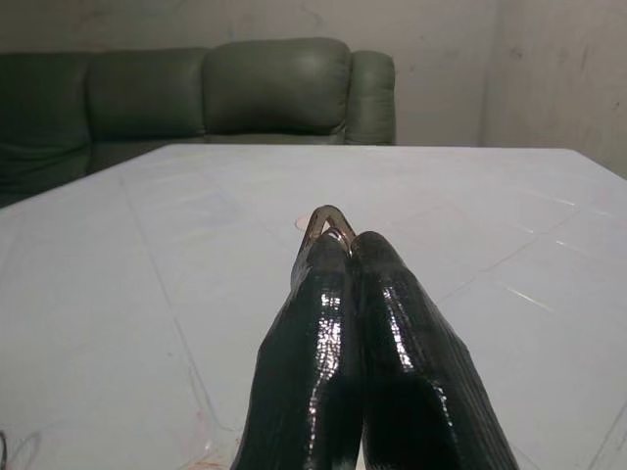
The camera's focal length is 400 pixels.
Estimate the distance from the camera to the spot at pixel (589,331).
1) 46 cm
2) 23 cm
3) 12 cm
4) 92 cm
2
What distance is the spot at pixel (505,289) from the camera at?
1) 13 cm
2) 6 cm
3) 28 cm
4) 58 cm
3
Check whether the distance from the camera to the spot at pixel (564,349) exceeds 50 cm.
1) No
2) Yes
1
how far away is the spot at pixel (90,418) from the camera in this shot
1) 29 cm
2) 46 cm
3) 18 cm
3
